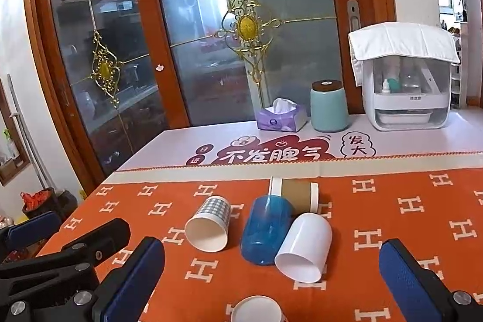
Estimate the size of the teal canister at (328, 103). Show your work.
Real size ≈ 15.4 cm
Edges: (328, 79), (330, 132)
Size in the image = √((330 - 328)² + (132 - 79)²) = 53 px
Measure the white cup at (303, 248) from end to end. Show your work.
Real size ≈ 10.3 cm
Edges: (293, 280), (315, 214)
Size in the image = √((315 - 293)² + (280 - 214)²) = 70 px
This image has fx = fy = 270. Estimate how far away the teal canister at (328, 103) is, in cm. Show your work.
Depth = focal length · real size / size in the image = 270 · 15.4 / 53 = 78.5 cm
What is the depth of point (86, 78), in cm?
105.2
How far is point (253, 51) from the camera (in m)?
0.863
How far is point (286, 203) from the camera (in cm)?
44.4
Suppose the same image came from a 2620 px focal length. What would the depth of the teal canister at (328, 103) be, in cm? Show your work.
Depth = focal length · real size / size in the image = 2620 · 15.4 / 53 = 761.3 cm
